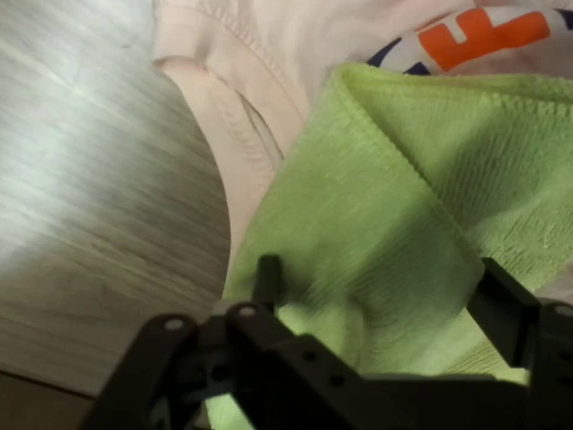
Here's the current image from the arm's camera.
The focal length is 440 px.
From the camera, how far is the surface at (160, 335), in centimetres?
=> 10.7 centimetres
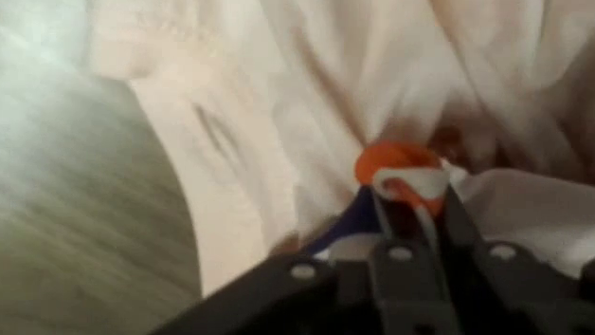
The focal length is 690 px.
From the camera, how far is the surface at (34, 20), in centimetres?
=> 22.1 centimetres
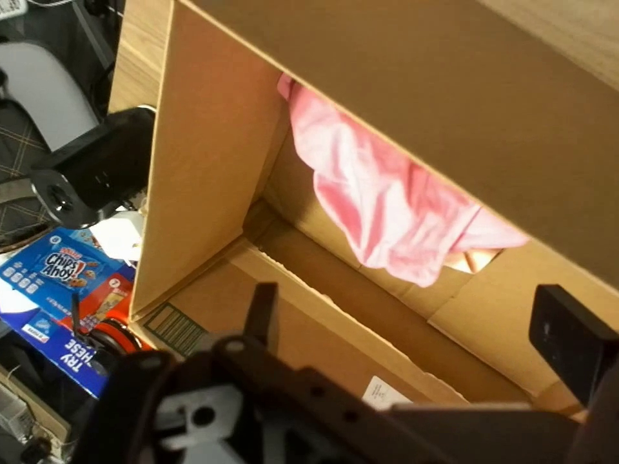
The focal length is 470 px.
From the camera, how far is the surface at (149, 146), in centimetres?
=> 68.4 centimetres
